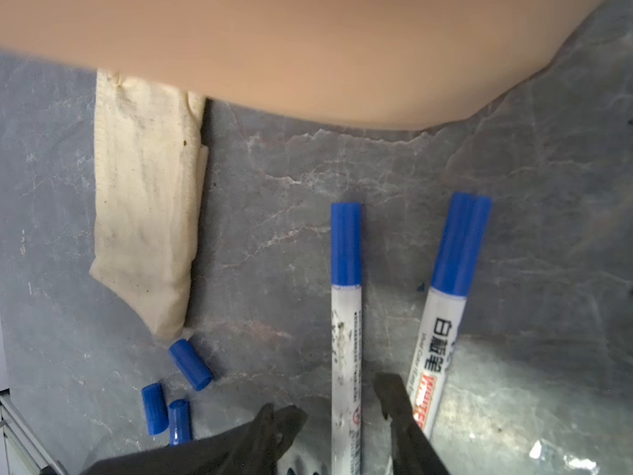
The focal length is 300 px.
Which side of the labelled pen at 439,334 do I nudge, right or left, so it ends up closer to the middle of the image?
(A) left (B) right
(B)
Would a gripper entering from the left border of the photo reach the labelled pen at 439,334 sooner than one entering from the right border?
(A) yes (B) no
(B)
